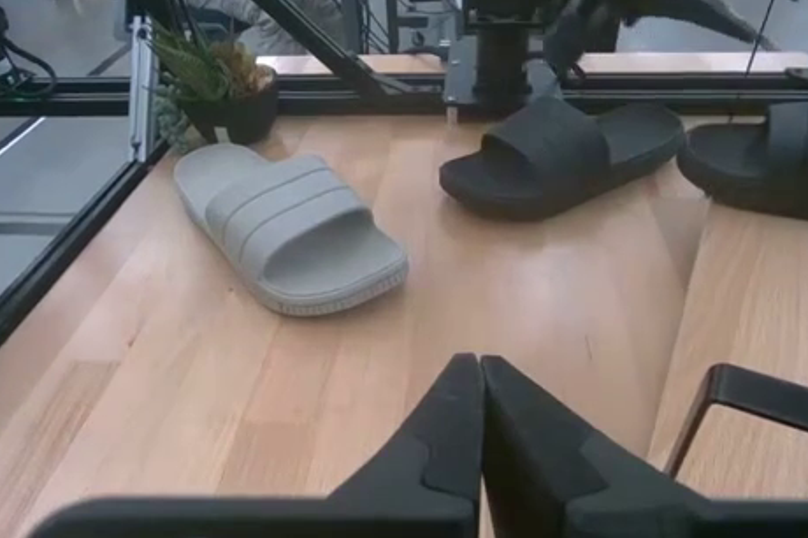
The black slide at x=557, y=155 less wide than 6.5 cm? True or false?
false
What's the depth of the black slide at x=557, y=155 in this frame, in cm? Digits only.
45.7
